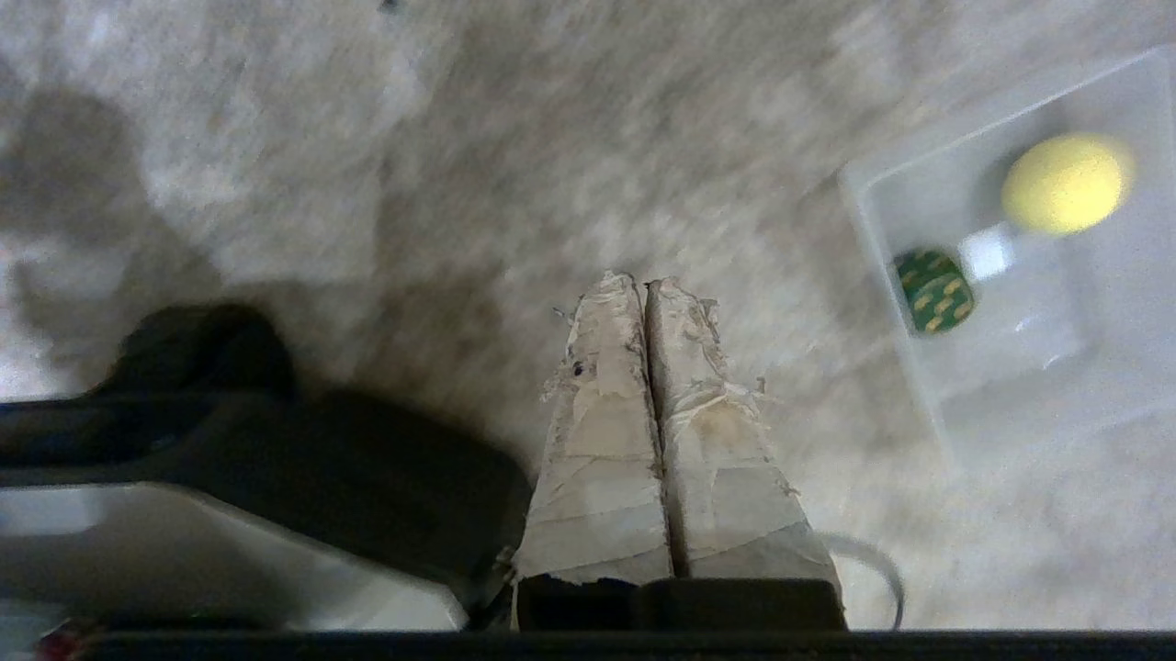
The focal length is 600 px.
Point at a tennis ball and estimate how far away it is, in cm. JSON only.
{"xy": [1065, 184], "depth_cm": 38.7}
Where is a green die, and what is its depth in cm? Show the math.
Location: (933, 292)
Opposite edges: (923, 247), (948, 330)
Size in the image = √((948 - 923)² + (330 - 247)²) = 87 px
Actual size ≈ 6.4 cm
Distance = focal length · actual size / size in the image = 600 · 6.4 / 87 = 44.1 cm
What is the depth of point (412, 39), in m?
0.412
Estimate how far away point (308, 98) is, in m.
0.432
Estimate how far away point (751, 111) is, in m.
0.424
